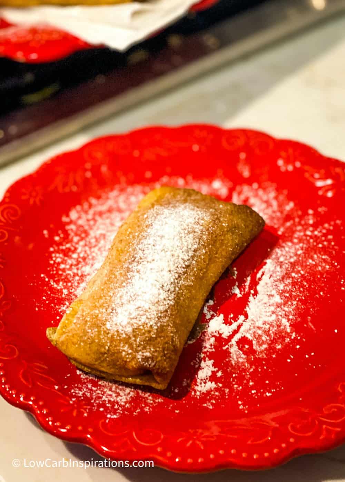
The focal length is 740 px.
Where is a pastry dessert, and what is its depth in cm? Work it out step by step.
Location: (153, 285)
Edge pixels: (87, 370), (218, 200)
Apparent size = sqrt((218 - 87)**2 + (370 - 200)**2) = 215 px
Physical size ~ 11.0 cm
Depth = focal length * physical size / apparent size = 740 * 11.0 / 215 = 37.9 cm
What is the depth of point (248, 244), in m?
0.424
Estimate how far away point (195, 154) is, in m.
0.477
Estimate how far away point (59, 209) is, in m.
0.453
